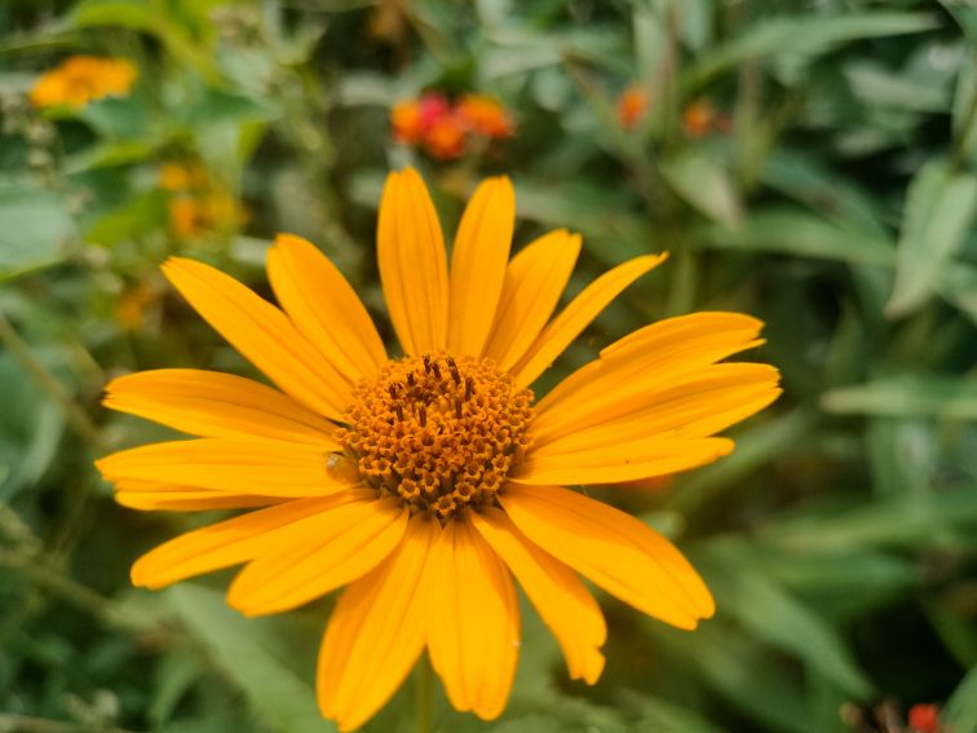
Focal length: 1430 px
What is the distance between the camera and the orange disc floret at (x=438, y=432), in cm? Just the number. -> 14.2
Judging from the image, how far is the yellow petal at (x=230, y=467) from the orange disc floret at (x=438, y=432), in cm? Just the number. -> 2.2
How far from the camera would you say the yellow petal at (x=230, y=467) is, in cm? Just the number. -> 13.1
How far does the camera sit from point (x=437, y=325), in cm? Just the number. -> 15.0
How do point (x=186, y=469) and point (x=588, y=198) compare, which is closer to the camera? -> point (x=186, y=469)
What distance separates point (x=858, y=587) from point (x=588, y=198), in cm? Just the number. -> 6.3
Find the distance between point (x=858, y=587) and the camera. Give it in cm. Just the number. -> 17.9
